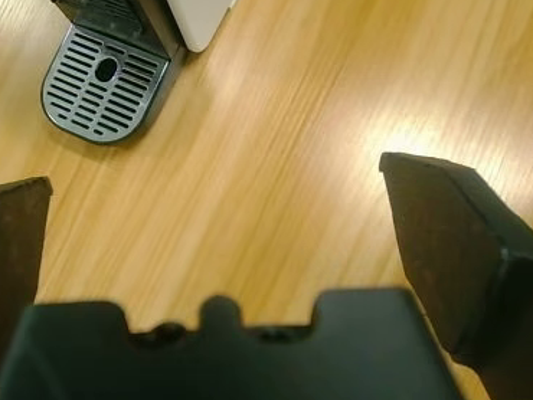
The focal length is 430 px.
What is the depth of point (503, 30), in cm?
29.4
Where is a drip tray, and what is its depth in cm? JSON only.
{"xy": [104, 87], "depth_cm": 30.6}
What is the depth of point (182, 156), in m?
0.317
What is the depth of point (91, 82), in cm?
30.8
